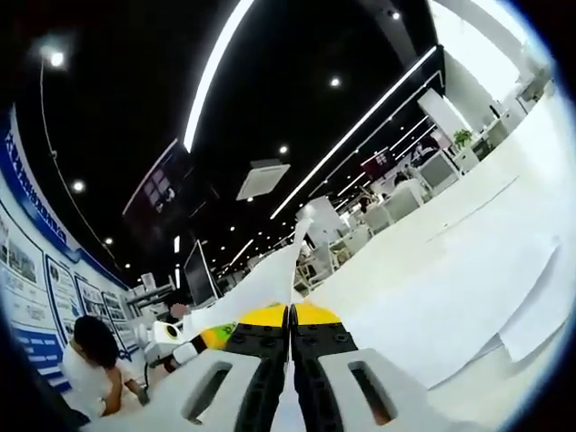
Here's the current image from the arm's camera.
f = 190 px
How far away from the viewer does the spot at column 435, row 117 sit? 363.0 cm
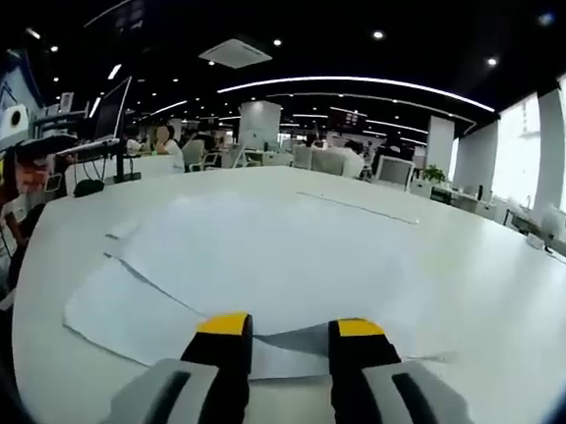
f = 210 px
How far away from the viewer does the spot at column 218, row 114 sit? 501.8 cm
